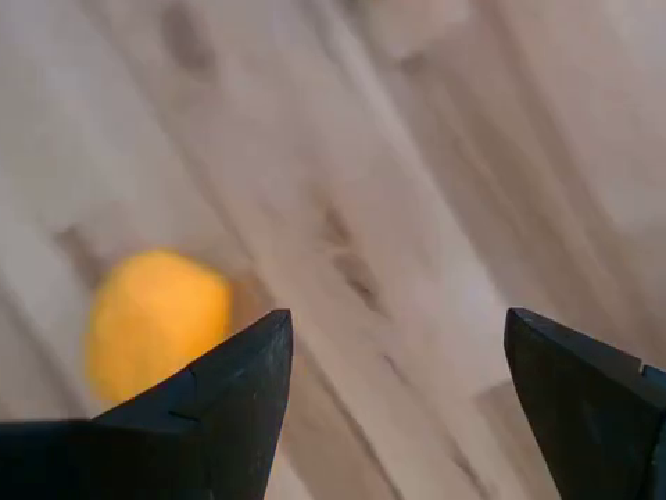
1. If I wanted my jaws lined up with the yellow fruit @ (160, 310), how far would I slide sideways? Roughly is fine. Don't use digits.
Nine centimetres left.
